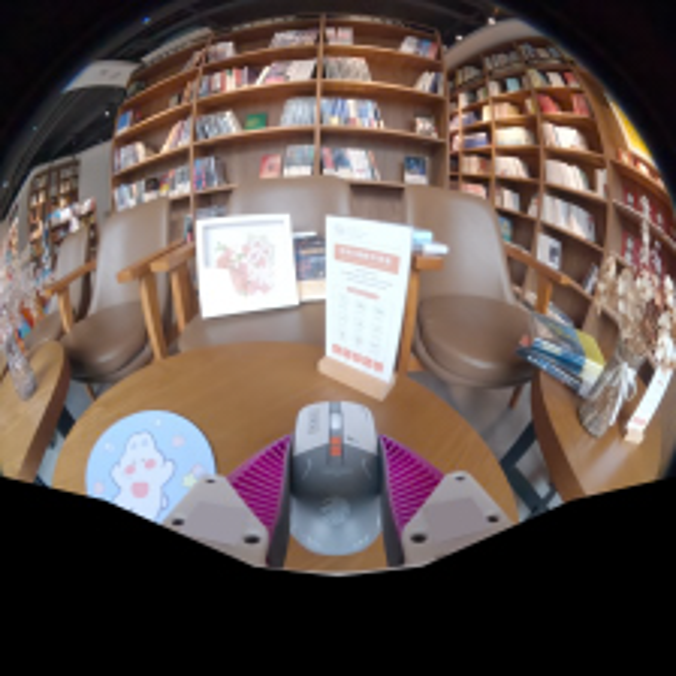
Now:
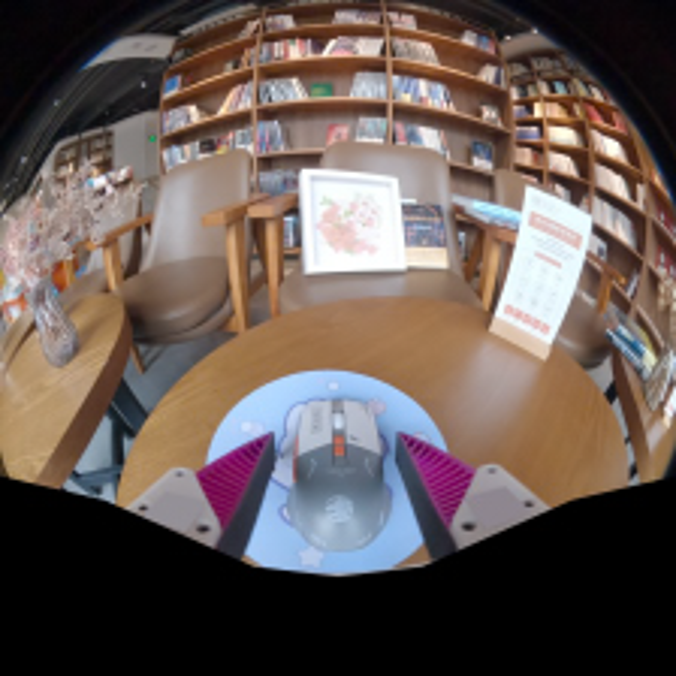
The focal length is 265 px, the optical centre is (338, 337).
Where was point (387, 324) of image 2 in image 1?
[220, 371]
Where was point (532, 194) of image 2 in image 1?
[337, 224]
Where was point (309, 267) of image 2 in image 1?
[205, 311]
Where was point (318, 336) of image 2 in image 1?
[164, 384]
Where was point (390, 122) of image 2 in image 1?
[318, 148]
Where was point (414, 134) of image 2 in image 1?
[342, 158]
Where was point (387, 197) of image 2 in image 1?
[280, 235]
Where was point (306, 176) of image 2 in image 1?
[200, 226]
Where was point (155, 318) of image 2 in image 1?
[90, 361]
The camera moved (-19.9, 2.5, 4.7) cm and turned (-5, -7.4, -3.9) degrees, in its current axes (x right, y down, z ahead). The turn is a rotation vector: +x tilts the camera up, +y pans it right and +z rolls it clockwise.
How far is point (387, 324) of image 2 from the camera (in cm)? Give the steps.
In image 1: (220, 371)
Lens distortion: too large to triangulate
Depth ≈ 35.0 cm
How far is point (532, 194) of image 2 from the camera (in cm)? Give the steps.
In image 1: (337, 224)
Lens distortion: too large to triangulate
Depth ≈ 21.9 cm
